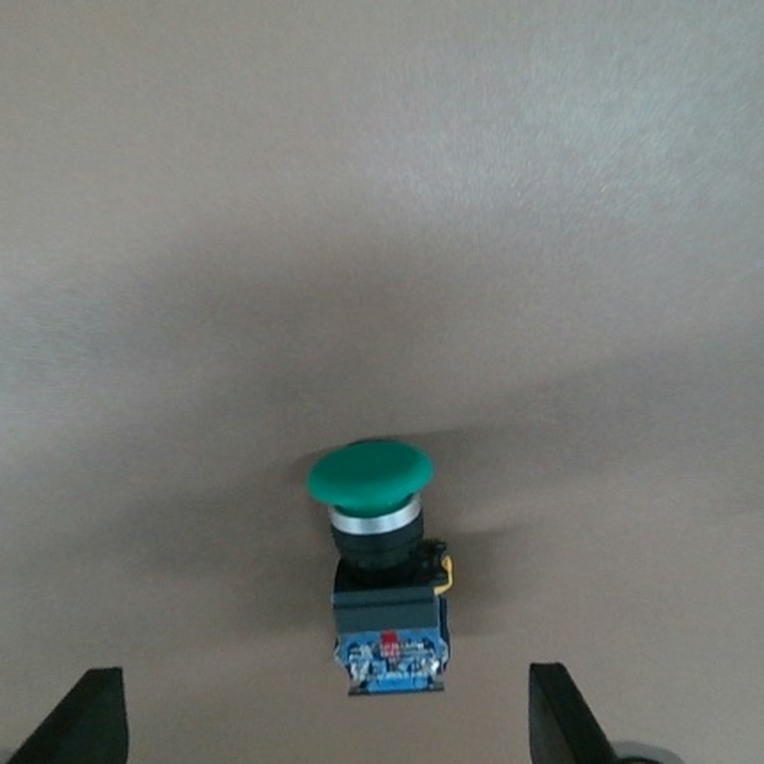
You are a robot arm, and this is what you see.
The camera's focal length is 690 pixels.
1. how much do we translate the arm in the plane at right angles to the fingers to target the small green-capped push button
Translate 1.1 centimetres right and 3.8 centimetres up.
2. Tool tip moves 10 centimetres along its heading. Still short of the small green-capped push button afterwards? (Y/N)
N
